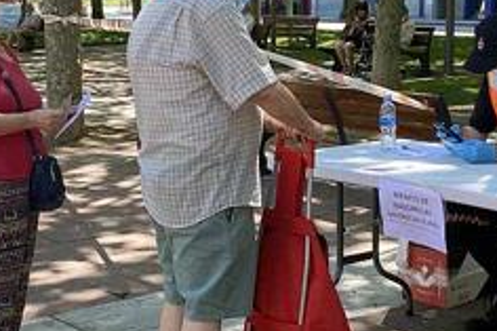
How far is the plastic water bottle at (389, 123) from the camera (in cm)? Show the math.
Endpoints: (389, 97), (387, 144)
True span ≈ 24.1 cm
Apparent span = √((389 - 387)² + (144 - 97)²) = 47 px
Focal length ≈ 1090 px
Distance = focal length · true span / apparent span = 1090 · 24.1 / 47 = 558.9 cm
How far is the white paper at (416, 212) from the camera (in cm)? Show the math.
Endpoints: (380, 181), (444, 252)
True span ≈ 37.8 cm
Apparent span = √((444 - 380)² + (252 - 181)²) = 96 px
Distance = focal length · true span / apparent span = 1090 · 37.8 / 96 = 429.2 cm
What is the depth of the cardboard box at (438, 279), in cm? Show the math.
Endpoints: (396, 265), (484, 282)
True span ≈ 38.7 cm
Apparent span = √((484 - 396)² + (282 - 265)²) = 90 px
Distance = focal length · true span / apparent span = 1090 · 38.7 / 90 = 468.7 cm
